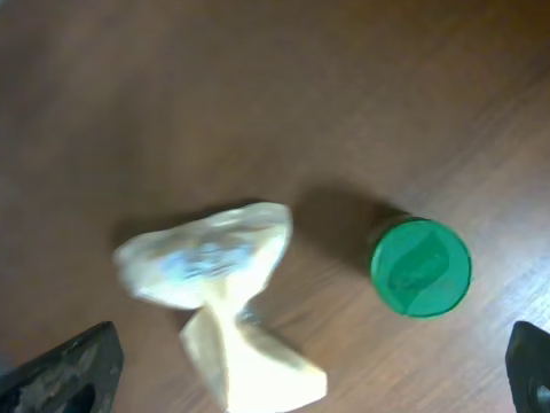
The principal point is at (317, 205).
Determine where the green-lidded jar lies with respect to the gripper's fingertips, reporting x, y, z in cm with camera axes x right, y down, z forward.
(6.7, 0.6, 15.0)
